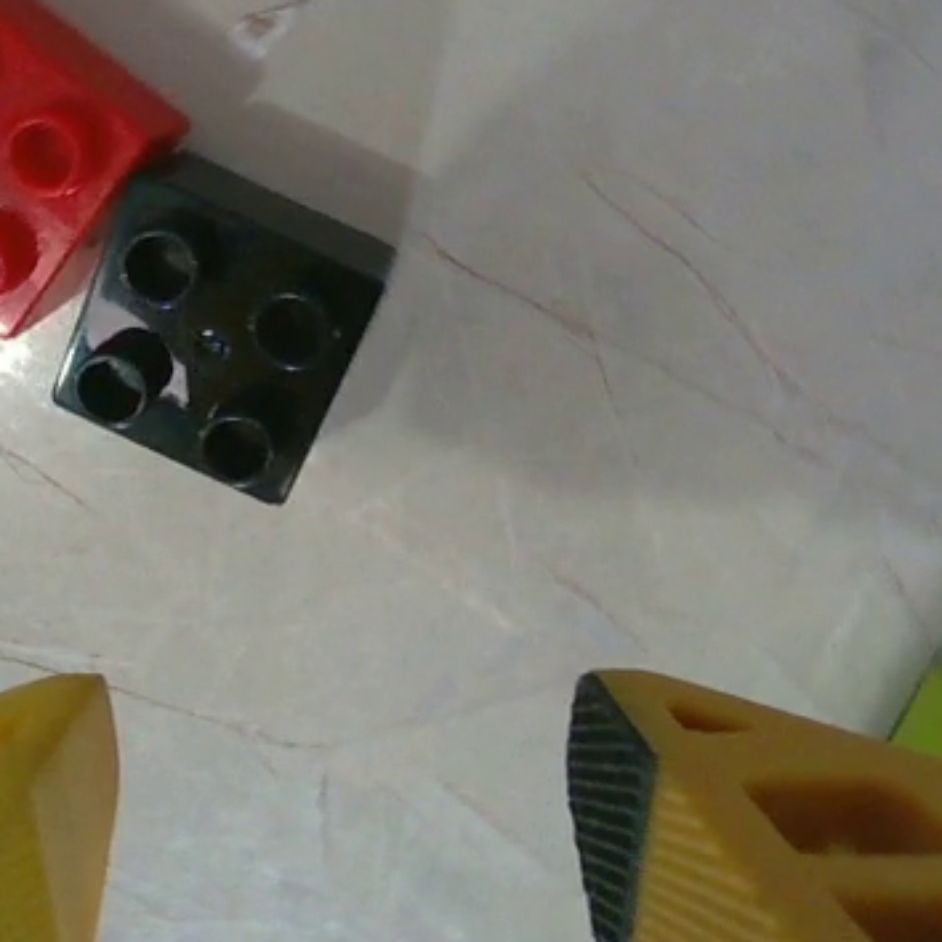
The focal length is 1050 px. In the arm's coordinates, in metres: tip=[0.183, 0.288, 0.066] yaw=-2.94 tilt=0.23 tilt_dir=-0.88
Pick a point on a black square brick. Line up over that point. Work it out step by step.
Black square brick: at (227, 360)
Spot straight below the gripper: (386, 490)
Offset right in the image ≈ -0.018 m
Offset up in the image ≈ 0.024 m
Image right, in the arm's axes = (cos(yaw), sin(yaw)) = (cos(-2.94), sin(-2.94)) = (-0.980, -0.200)
Image up, in the arm's axes = (-sin(yaw), cos(yaw)) = (0.200, -0.980)
Move = offset right * image right + offset up * image up = -0.018 * (-0.980, -0.200) + 0.024 * (0.200, -0.980) = (0.022, -0.020) m
Target = tip + move = (0.183, 0.288) + (0.022, -0.020) = (0.205, 0.268) m
Distance to move = sqrt(0.022^2 + (-0.020)^2) = 0.030 m
Lined up before moving (within 0.02 m)? 0.030 >= 0.02, so no
